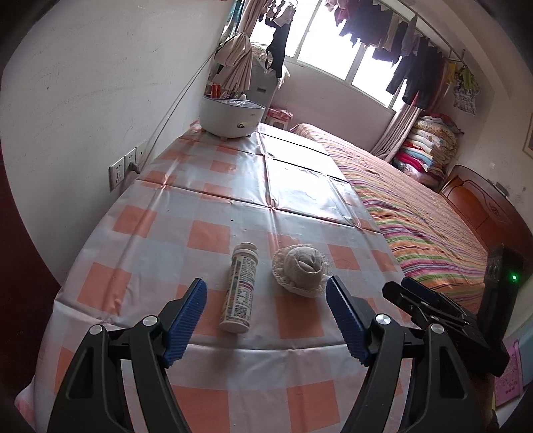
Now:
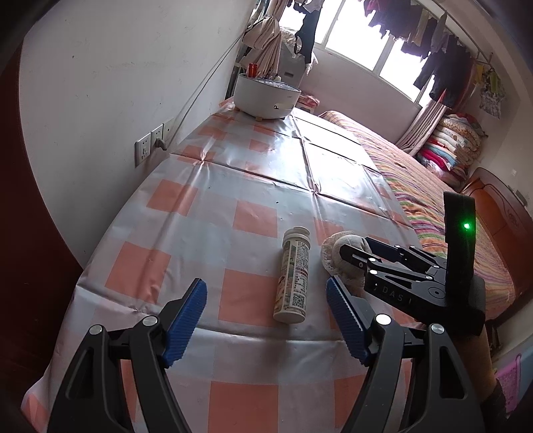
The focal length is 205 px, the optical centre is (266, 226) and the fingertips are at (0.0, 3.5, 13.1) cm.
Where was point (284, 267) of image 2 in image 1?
[229, 281]
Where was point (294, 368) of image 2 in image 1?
[243, 375]
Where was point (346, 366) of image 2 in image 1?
[300, 374]
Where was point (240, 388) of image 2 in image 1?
[190, 392]
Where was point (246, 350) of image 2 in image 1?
[195, 357]
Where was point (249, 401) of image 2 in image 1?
[199, 404]
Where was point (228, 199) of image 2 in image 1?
[184, 219]
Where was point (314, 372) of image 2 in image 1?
[264, 380]
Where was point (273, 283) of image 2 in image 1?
[222, 296]
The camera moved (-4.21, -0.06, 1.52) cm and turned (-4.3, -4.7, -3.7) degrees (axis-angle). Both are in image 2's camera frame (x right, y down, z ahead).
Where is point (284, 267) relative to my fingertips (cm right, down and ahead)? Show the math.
In image 1: (229, 281)
Lens distortion: small
Without the rotation = (229, 281) rotated by (4.3, 4.7, 3.7) degrees = (244, 262)
Disparity in x = 244 - 284 = -40 px
Pixels from centre = 244 - 266 = -22 px
Depth = (focal length * move right - pixels from centre * move ahead) / disparity = (205 * (-4.21) - (-22) * 1.52) / (-40) = (-863.05 - (-33.44)) / (-40) = -829.61 / (-40) = 20.7 cm
Right of the camera = (x - centre x) * depth / focal length = (284 - 266) * 20.7 / 205 = 1.8 cm
Down from the camera = (y - centre y) * depth / focal length = (267 - 226) * 20.7 / 205 = 4.1 cm
From the fingertips = (right, down, depth) - fingertips = (1.8, 4.1, 20.7) - (0.0, 3.5, 13.1) = (1.8, 0.6, 7.6) cm
Between the fingers? no
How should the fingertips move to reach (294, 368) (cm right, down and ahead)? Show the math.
In image 1: (243, 375)
Lens distortion: too large to triangulate
Depth by eye ~ 14.8 cm
Right of the camera ~ 2.5 cm
Down from the camera ~ 12.6 cm
From the fingertips = (right, down, depth) - fingertips = (2.5, 12.6, 14.8) - (0.0, 3.5, 13.1) = (2.5, 9.1, 1.7) cm
Between the fingers? no
